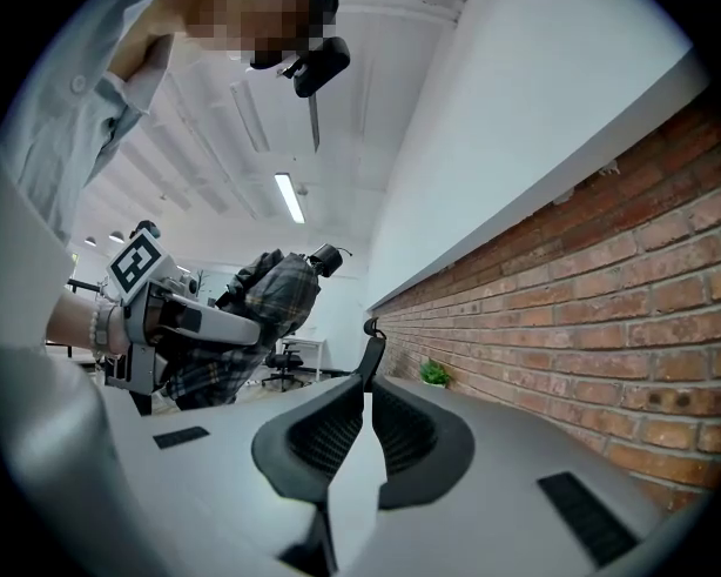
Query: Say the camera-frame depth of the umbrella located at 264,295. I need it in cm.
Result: 17.8cm.
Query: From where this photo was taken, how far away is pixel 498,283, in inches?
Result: It's roughly 21.9in from the lens.
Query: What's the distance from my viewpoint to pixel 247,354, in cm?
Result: It's roughly 16.7cm from the lens.
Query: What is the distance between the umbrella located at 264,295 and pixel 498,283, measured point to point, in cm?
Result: They're about 72.0cm apart.
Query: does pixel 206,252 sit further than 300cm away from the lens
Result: yes
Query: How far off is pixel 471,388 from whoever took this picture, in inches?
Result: That's 24.1in.
